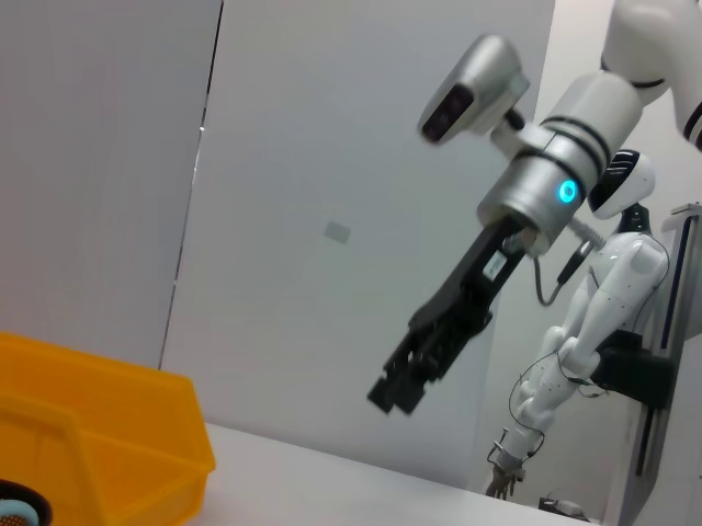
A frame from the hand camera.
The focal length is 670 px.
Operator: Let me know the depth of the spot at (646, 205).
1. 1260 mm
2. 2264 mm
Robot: 2
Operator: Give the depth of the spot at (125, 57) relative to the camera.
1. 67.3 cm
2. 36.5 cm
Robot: 1
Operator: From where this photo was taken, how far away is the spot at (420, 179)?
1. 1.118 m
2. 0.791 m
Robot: 2
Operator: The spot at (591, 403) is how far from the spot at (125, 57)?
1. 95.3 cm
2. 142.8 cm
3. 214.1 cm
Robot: 3
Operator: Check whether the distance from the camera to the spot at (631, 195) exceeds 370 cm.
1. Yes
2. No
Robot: 2
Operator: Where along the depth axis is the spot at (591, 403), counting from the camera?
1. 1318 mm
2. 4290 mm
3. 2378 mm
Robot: 3
